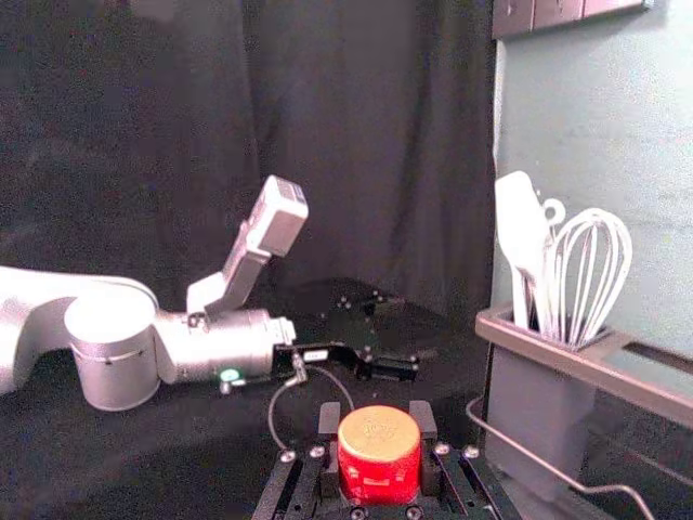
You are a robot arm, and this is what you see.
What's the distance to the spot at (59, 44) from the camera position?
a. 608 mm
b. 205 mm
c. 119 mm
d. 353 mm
a
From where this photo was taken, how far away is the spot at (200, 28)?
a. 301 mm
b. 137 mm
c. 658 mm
c
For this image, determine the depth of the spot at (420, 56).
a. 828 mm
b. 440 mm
a
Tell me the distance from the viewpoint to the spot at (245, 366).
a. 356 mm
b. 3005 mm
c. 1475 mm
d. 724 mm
a
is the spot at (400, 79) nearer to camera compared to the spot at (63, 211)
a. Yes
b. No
b
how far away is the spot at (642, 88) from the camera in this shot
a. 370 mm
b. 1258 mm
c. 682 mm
c
